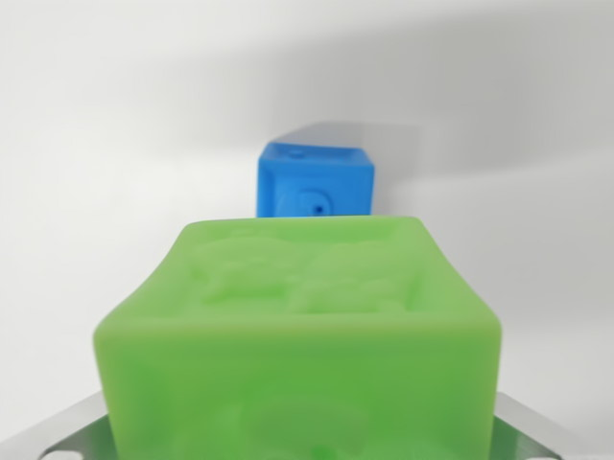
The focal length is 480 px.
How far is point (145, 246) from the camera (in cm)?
28.7
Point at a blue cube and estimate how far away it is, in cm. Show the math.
Position in the image: (303, 179)
Edge pixels: (258, 179), (372, 183)
Span in pixels = √((372 − 258)² + (183 − 179)²) = 114 px
Physical span ≈ 5.2 cm
Distance from the camera = focal length × physical span / span in pixels = 480 × 5.2 / 114 = 21.9 cm
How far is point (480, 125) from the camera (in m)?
0.26
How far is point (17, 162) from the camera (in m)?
0.27
